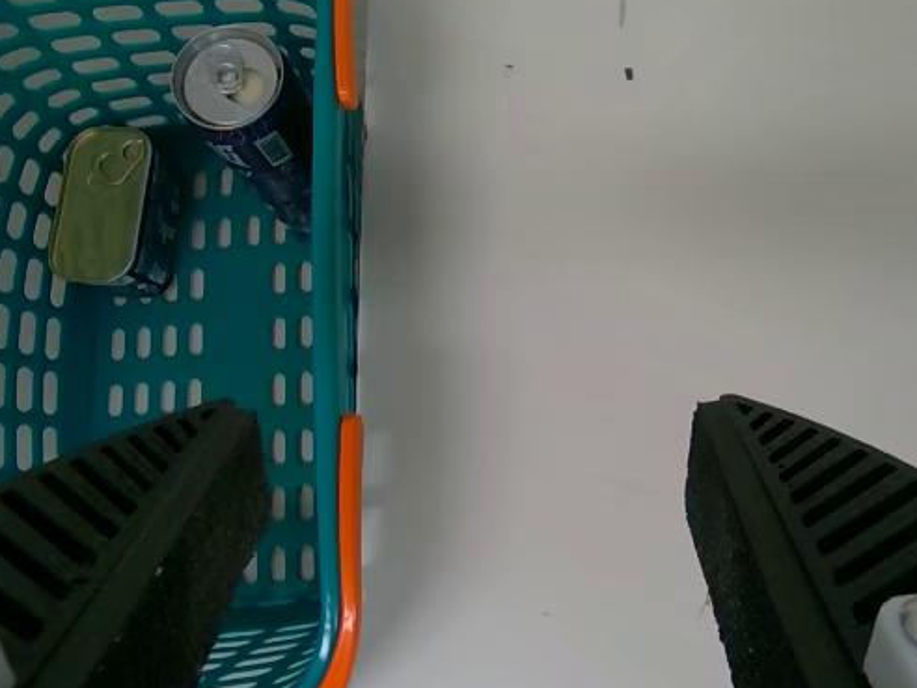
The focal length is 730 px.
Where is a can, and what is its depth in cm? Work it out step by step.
Position in the image: (237, 92)
Edge pixels: (224, 158), (302, 89)
Size in the image = √((302 - 224)² + (158 - 89)²) = 104 px
True size ≈ 5.2 cm
Depth = focal length · true size / size in the image = 730 · 5.2 / 104 = 36.5 cm
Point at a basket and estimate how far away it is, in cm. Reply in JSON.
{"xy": [64, 17], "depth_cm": 38.8}
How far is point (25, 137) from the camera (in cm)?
43.3
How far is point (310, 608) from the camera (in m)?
0.432
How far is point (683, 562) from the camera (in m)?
0.308
